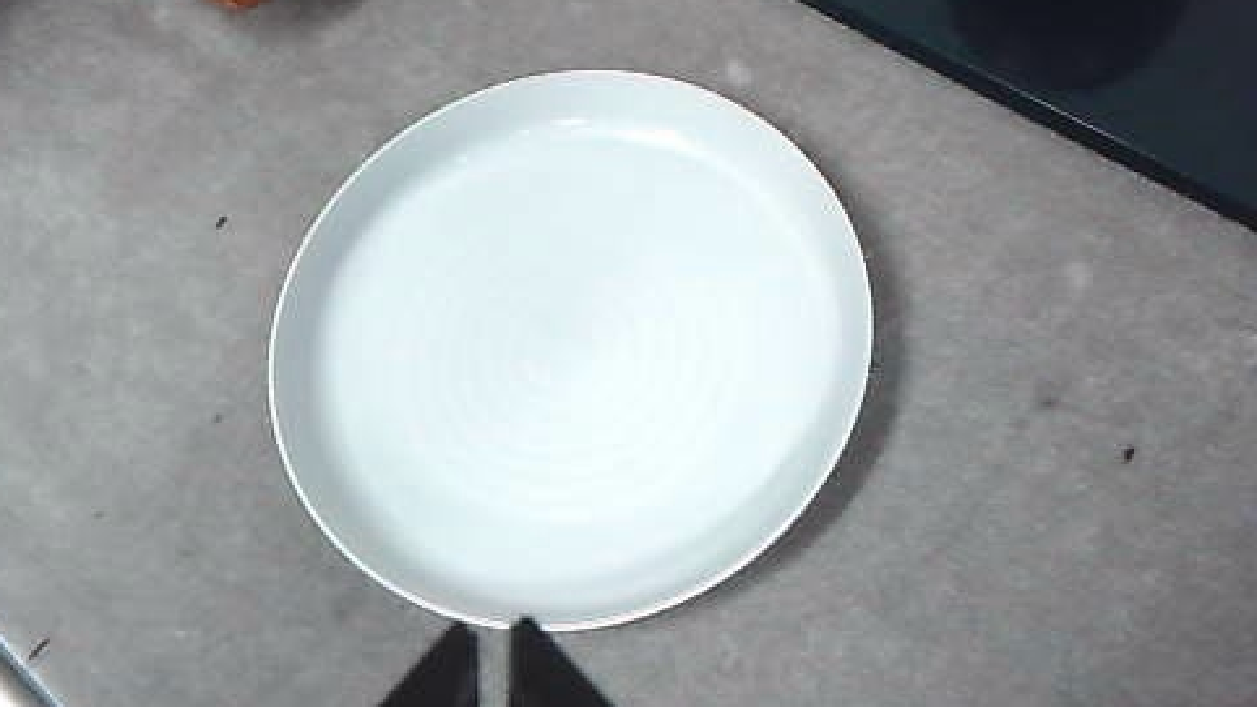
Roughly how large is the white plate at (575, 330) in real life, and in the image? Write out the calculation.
Actual span ≈ 18.4 cm
Edges: (272, 350), (869, 350)
Apparent span = 869 − 272 = 597 px
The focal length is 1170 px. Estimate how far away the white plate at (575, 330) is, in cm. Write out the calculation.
Depth = focal length × actual span ÷ apparent span = 1170 × 18.4 ÷ 597 = 36.1 cm
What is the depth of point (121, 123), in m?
0.455
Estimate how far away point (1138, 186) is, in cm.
34.8
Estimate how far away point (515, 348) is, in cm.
37.3
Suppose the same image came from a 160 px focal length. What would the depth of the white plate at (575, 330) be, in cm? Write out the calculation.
Depth = focal length × actual span ÷ apparent span = 160 × 18.4 ÷ 597 = 4.9 cm
